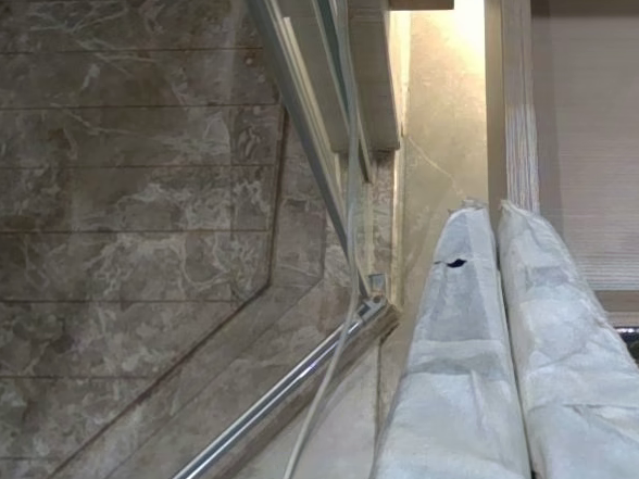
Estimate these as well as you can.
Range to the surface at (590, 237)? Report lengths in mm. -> about 446 mm
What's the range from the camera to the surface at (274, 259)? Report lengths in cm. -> about 68.9 cm
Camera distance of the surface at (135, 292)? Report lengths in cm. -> about 69.2 cm
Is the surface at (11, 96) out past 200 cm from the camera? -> no
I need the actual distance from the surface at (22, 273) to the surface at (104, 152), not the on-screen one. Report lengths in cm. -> about 14.2 cm
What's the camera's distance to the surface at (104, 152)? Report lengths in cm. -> about 75.9 cm
